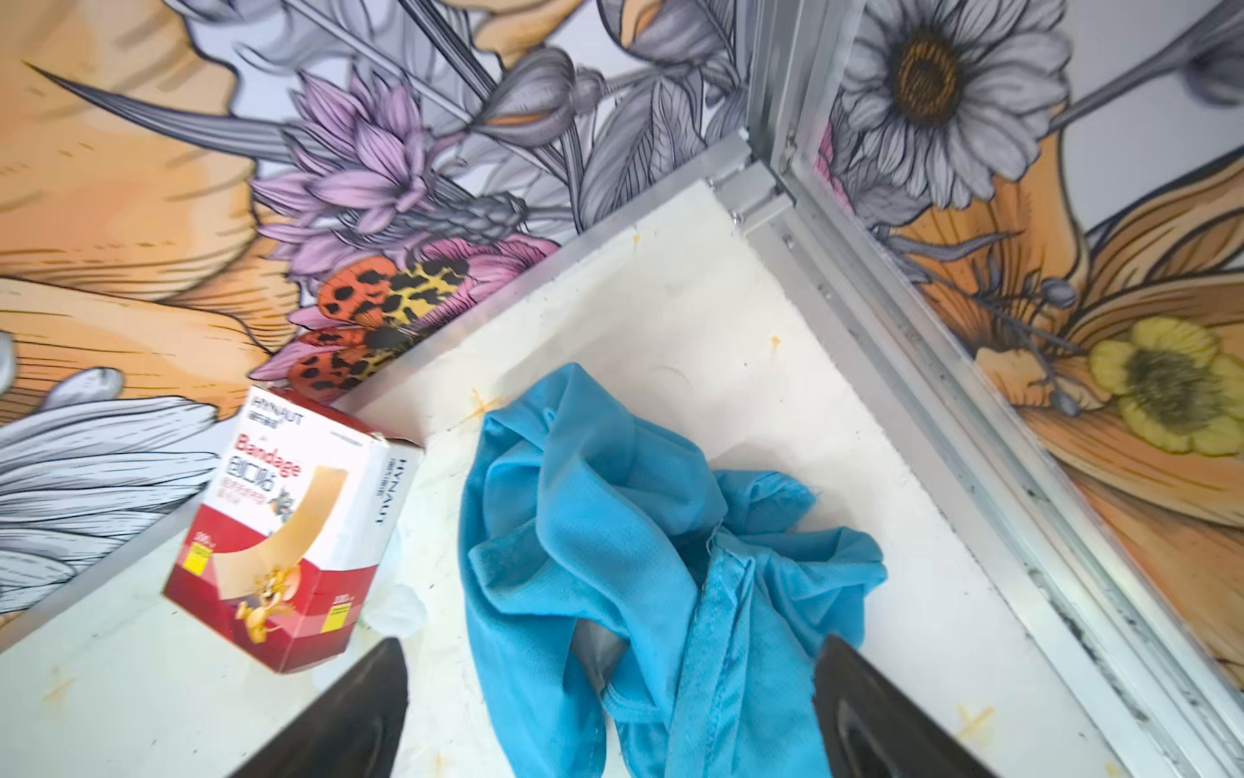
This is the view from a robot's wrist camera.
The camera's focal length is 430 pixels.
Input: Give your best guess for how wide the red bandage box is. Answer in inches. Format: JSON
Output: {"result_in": 4.5}
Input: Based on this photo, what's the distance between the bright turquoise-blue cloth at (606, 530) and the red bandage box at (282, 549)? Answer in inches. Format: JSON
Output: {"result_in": 8.6}
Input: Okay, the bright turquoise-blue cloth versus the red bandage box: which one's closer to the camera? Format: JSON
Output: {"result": "bright turquoise-blue cloth"}
